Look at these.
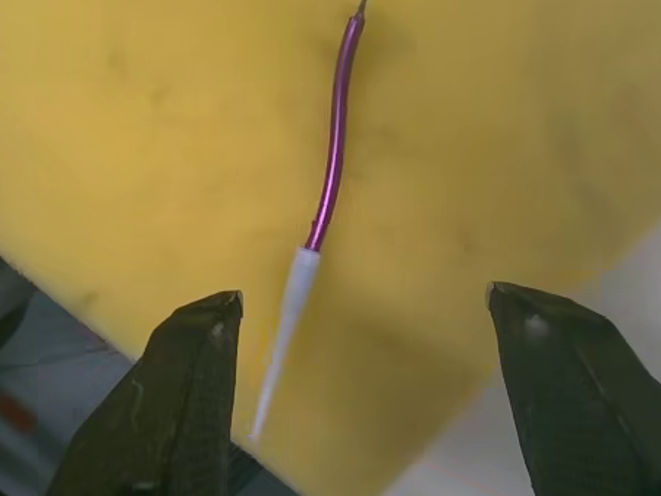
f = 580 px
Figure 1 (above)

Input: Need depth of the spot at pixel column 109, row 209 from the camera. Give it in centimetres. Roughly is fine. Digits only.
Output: 13
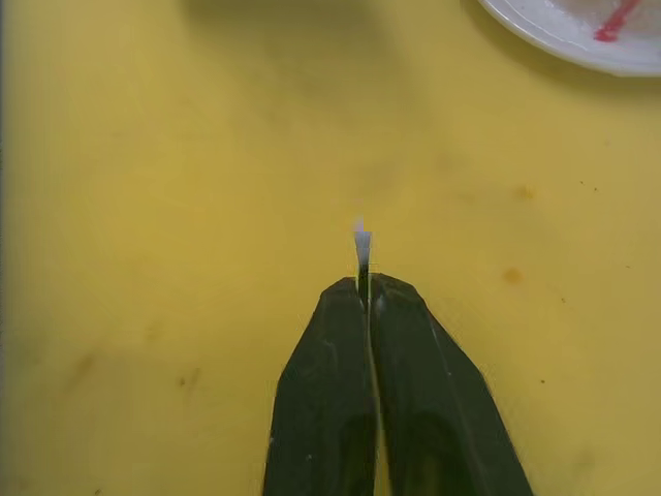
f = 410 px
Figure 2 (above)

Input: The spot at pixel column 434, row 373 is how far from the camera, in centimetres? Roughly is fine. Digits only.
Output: 7
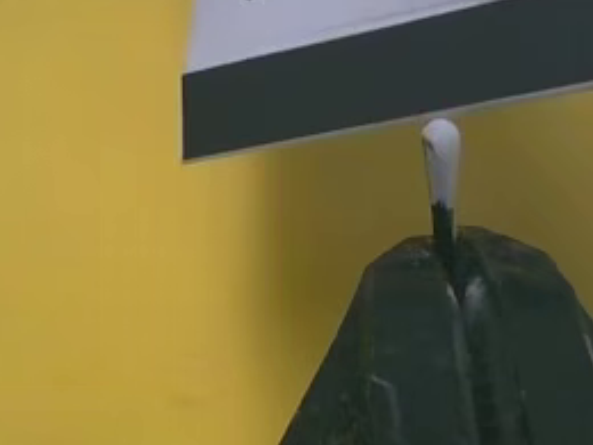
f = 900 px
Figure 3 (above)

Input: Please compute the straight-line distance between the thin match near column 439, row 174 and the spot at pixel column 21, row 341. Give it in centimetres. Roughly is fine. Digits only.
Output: 7
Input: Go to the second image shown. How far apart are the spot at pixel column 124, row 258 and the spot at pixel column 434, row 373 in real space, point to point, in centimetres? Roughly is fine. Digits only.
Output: 10
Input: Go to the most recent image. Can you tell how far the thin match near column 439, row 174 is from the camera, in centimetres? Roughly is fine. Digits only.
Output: 12
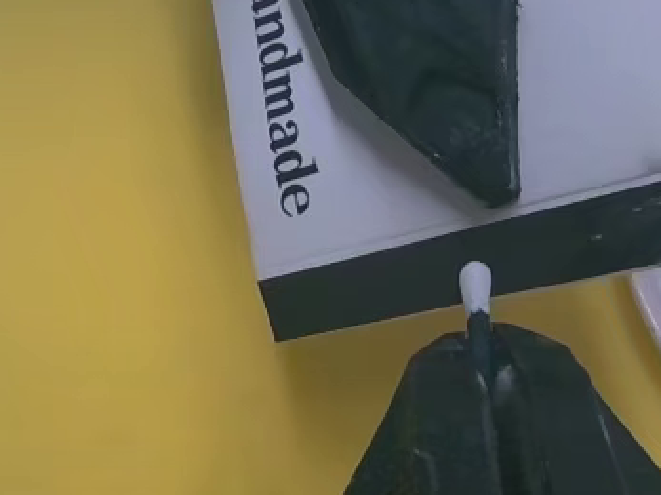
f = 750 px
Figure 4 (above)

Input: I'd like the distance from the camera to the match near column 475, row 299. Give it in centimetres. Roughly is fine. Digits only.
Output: 11
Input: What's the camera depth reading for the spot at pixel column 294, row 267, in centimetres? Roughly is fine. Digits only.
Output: 12
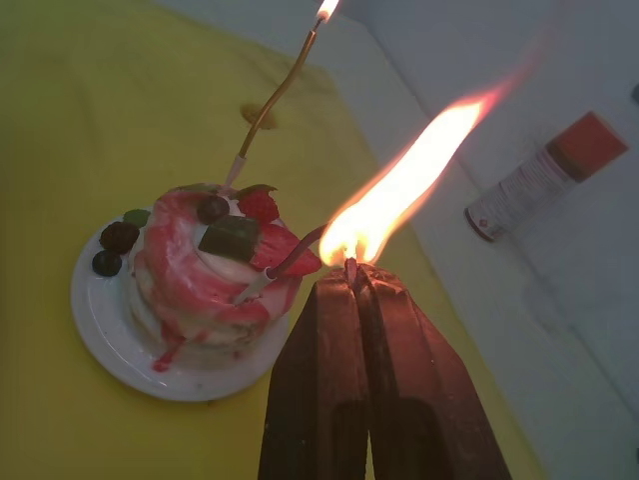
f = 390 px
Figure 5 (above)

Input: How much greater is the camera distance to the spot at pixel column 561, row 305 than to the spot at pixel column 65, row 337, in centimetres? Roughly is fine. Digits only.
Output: 29
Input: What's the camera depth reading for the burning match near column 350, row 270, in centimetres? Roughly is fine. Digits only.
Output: 10
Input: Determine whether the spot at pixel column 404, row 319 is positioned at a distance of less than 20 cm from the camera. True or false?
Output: True.
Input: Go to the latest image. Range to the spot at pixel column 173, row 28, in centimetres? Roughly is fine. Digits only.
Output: 40
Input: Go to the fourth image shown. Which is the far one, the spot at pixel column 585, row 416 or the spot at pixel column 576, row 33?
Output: spot at pixel column 576, row 33
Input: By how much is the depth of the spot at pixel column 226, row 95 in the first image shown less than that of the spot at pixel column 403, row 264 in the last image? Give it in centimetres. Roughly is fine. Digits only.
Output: 25
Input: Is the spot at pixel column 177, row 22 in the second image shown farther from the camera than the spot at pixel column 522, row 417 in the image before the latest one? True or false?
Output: True.
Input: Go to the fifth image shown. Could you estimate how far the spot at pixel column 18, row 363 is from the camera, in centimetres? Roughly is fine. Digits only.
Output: 17
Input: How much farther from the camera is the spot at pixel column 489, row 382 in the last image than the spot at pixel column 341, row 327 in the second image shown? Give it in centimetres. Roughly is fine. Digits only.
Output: 27
